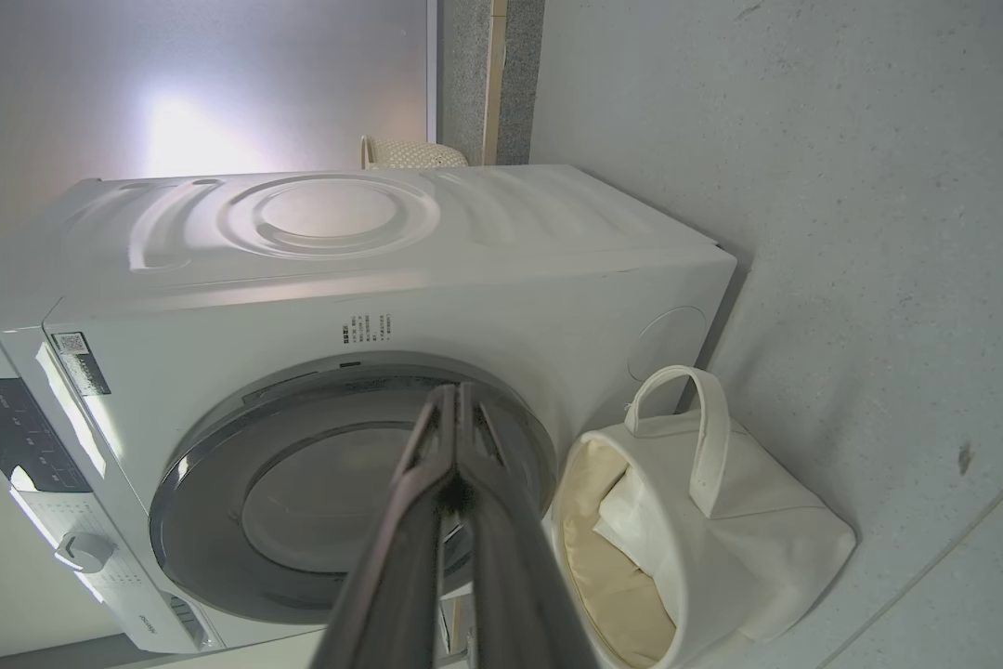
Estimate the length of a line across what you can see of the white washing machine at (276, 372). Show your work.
True span ≈ 80.8 cm
Opposite edges: (46, 537), (565, 166)
Span in pixels = √((565 - 46)² + (537 - 166)²) = 638 px
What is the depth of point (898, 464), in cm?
37.7
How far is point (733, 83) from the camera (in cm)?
48.7
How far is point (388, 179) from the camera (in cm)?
65.1
